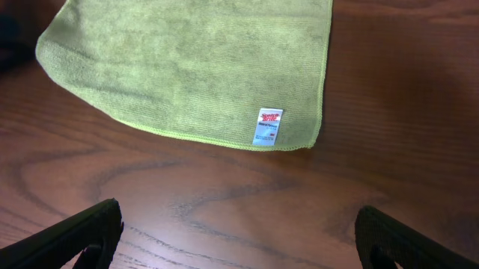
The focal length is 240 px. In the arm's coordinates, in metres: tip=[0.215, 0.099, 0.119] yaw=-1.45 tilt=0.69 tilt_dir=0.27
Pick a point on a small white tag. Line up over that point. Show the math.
Small white tag: at (270, 114)
Spot straight below the gripper: (255, 208)
Offset right in the picture ≈ 0.016 m
Offset up in the picture ≈ 0.086 m
Picture right, in the arm's axes = (cos(yaw), sin(yaw)) = (cos(-1.45), sin(-1.45)) = (0.121, -0.993)
Picture up, in the arm's axes = (-sin(yaw), cos(yaw)) = (0.993, 0.121)
Move = offset right × picture right + offset up × picture up = 0.016 × (0.121, -0.993) + 0.086 × (0.993, 0.121) = (0.087, -0.005) m
New position = tip + move = (0.215, 0.099) + (0.087, -0.005) = (0.302, 0.094) m
Distance to move = √(0.087² + (-0.005)²) = 0.087 m
Already lined up (within 0.02 m)? 0.087 ≥ 0.02, so no
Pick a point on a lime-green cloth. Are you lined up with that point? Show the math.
Lime-green cloth: at (178, 63)
Spot straight below the gripper: (255, 208)
Offset right in the picture ≈ -0.078 m
Offset up in the picture ≈ 0.144 m
Picture right, in the arm's axes = (cos(yaw), sin(yaw)) = (cos(-1.45), sin(-1.45)) = (0.121, -0.993)
Picture up, in the arm's axes = (-sin(yaw), cos(yaw)) = (0.993, 0.121)
Move = offset right × picture right + offset up × picture up = -0.078 × (0.121, -0.993) + 0.144 × (0.993, 0.121) = (0.134, 0.095) m
New position = tip + move = (0.215, 0.099) + (0.134, 0.095) = (0.349, 0.194) m
Distance to move = √(0.134² + 0.095²) = 0.164 m
Lined up (within 0.02 m)? 0.164 ≥ 0.02, so no
